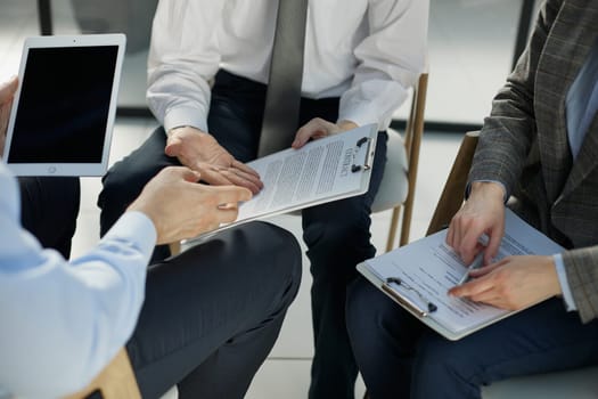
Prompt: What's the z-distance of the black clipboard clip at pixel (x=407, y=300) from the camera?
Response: ~1.66 metres

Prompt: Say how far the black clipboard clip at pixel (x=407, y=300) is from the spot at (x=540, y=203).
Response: ~0.35 metres

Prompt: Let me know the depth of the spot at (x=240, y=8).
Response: ~2.21 metres

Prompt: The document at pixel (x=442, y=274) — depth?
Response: ~1.73 metres

